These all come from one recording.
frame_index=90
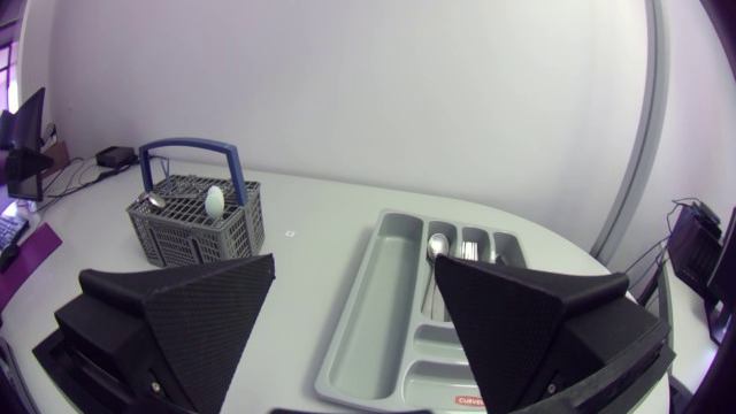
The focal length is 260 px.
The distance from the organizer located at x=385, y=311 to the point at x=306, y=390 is 6 in.
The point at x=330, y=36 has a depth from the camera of 23 in.
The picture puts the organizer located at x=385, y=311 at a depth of 14 in.
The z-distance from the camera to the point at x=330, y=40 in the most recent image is 23 in.
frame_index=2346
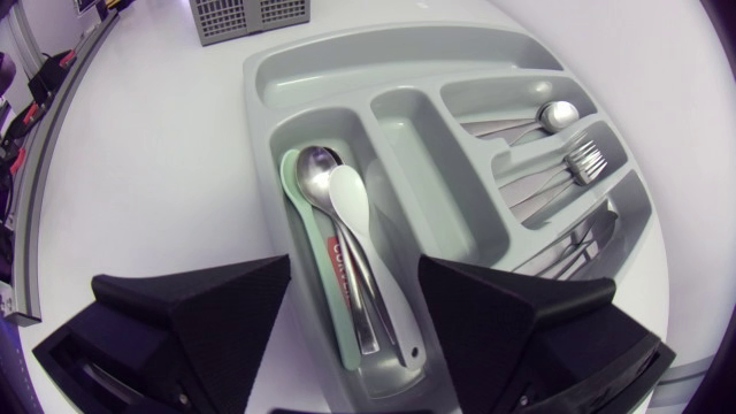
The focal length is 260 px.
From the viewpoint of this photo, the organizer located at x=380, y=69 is 9 in away.
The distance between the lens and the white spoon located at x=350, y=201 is 6 in.
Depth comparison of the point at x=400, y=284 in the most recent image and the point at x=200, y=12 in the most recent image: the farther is the point at x=200, y=12 in the most recent image.
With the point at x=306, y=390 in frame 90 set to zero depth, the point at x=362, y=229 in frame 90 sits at 12 in.
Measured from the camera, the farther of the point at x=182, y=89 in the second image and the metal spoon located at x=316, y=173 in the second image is the point at x=182, y=89 in the second image.
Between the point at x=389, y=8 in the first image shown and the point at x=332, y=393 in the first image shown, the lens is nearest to the point at x=332, y=393 in the first image shown.
